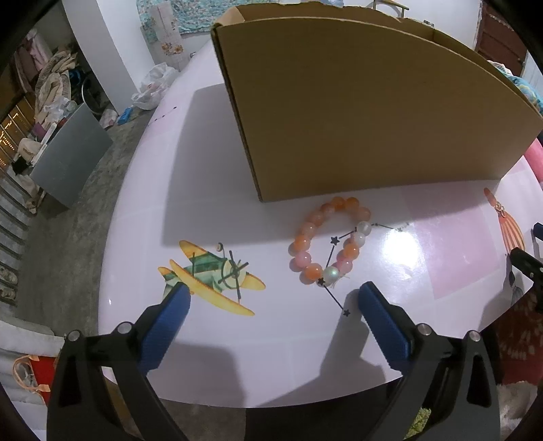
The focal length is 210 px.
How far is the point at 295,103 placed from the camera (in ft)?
0.237

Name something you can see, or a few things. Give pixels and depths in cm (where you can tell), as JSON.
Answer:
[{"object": "yellow plane", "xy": [210, 274], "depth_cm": 12.5}, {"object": "grey panel", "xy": [71, 152]}, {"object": "cardboard box", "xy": [356, 112], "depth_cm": 7.6}]

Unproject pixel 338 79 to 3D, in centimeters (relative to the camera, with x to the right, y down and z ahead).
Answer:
(2.5, -5.6, 6.0)

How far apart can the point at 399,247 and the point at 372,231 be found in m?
0.023

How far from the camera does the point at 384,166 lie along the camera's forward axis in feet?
0.371

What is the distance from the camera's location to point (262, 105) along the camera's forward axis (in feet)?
0.237

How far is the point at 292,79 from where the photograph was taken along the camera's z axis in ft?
0.201

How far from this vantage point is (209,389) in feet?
0.308

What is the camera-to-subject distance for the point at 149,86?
1.050 m

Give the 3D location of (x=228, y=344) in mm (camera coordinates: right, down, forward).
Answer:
(-24, 67, 106)

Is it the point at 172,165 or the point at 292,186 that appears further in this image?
the point at 172,165

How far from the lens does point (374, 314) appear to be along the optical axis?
8.6 centimetres

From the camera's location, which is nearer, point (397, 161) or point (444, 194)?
point (397, 161)

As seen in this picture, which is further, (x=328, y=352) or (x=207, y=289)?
(x=207, y=289)

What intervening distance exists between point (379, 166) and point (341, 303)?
8.6cm

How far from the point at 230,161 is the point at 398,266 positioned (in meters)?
0.146

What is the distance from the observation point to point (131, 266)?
0.133m

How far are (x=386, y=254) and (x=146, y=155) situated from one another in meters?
0.235
